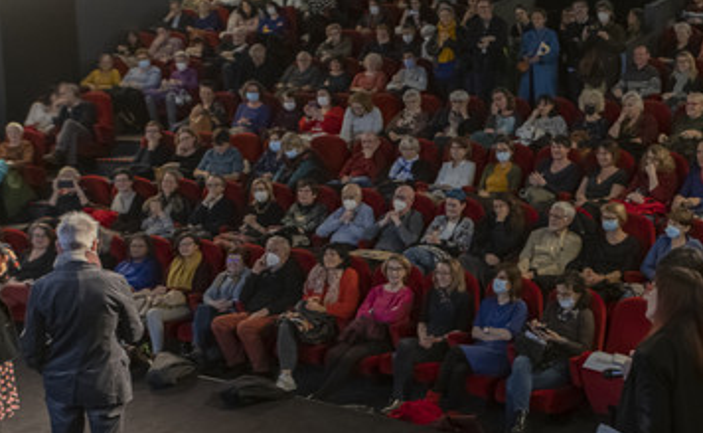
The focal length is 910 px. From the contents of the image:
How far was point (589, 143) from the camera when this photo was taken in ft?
21.5

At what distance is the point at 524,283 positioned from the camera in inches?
199

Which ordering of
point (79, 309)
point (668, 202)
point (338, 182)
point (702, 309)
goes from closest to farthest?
point (702, 309)
point (79, 309)
point (668, 202)
point (338, 182)

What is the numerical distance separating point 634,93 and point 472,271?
218 centimetres

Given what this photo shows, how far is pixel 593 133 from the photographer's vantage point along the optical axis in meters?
6.74

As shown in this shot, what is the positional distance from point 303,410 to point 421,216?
180 cm

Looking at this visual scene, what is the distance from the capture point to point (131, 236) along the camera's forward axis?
694 centimetres

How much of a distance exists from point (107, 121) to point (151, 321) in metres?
3.92

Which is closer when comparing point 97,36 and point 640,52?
point 640,52

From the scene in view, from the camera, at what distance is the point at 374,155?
733 centimetres

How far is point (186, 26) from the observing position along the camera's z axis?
11513 mm

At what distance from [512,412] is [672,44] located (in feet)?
16.0

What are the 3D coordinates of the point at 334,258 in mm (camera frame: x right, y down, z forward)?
(-92, 250, 5616)

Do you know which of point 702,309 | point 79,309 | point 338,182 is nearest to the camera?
point 702,309

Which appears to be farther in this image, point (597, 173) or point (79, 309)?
point (597, 173)

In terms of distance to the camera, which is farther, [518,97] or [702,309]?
[518,97]

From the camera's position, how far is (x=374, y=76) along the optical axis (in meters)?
8.73

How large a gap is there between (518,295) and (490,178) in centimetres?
167

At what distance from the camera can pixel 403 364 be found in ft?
16.7

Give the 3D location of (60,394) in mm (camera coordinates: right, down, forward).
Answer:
(-972, 599, 3273)

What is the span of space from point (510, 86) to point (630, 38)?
121 cm

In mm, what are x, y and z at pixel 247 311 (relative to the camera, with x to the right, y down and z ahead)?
(-643, 599, 5952)

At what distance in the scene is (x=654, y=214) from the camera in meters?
5.56
